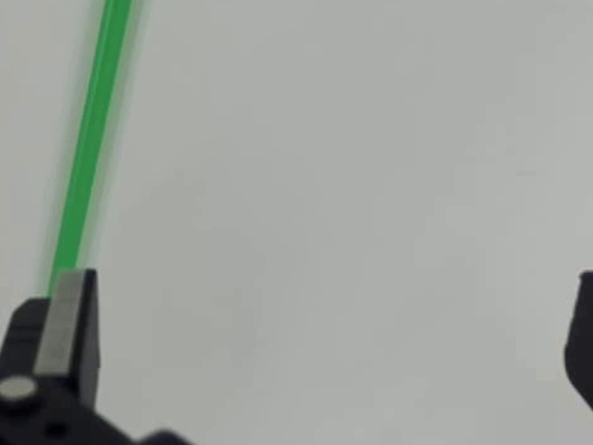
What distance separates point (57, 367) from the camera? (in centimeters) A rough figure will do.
12cm.
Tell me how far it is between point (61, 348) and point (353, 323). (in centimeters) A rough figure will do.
About 19cm, straight-line.
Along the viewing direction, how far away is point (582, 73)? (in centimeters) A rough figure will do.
Approximately 27cm.
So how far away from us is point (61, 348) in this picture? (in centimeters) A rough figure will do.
About 12cm from the camera.
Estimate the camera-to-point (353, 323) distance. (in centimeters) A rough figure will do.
About 30cm from the camera.
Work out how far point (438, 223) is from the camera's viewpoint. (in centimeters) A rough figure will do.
29cm, roughly.
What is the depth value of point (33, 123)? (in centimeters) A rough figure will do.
Close to 27cm.
